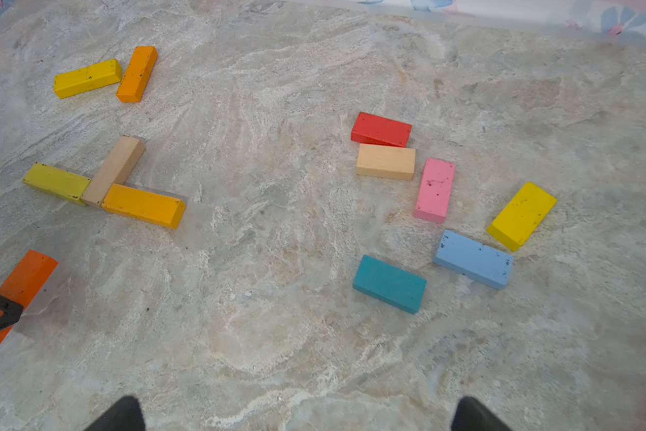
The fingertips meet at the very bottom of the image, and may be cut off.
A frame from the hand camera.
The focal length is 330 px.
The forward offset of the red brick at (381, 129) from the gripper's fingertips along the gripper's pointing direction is 0.316 meters.
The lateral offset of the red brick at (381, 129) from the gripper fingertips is 0.087 meters right.
